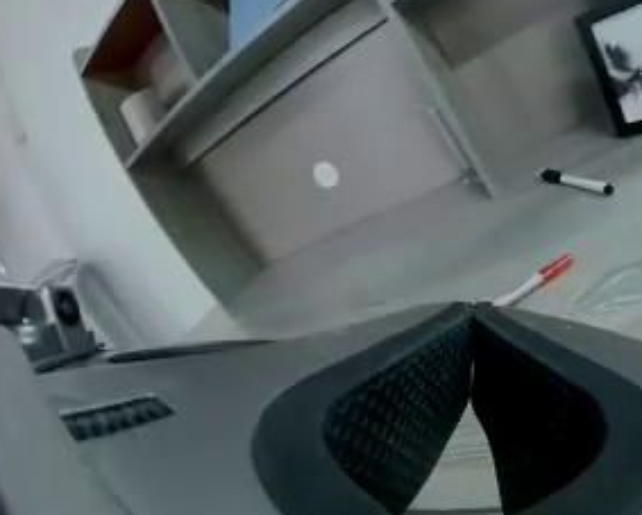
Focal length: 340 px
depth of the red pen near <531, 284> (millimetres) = 229
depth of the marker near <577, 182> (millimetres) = 264
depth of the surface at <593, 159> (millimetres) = 277
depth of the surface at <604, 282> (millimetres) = 182
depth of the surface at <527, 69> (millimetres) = 359
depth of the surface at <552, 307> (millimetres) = 207
